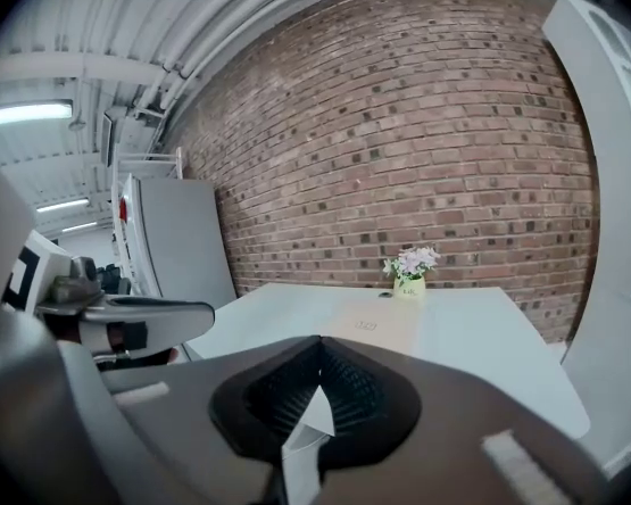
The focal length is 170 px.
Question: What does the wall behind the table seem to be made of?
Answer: Brick.

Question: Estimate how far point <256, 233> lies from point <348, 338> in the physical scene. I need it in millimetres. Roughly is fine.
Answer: 863 mm

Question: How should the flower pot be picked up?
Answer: Grip the pot gently around its sides and keep it upright, without squeezing the flowers.

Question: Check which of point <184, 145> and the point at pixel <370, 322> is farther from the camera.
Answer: point <184, 145>

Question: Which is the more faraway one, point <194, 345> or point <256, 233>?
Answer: point <256, 233>

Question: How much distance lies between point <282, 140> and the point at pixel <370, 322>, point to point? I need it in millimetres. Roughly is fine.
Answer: 923 mm

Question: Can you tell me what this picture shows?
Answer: A robot gripper is in front of a white table with a small pot of pale flowers on it, in a room with a brick wall and a white ceiling with pipes.

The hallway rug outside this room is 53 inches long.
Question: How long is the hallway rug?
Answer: 53 inches.

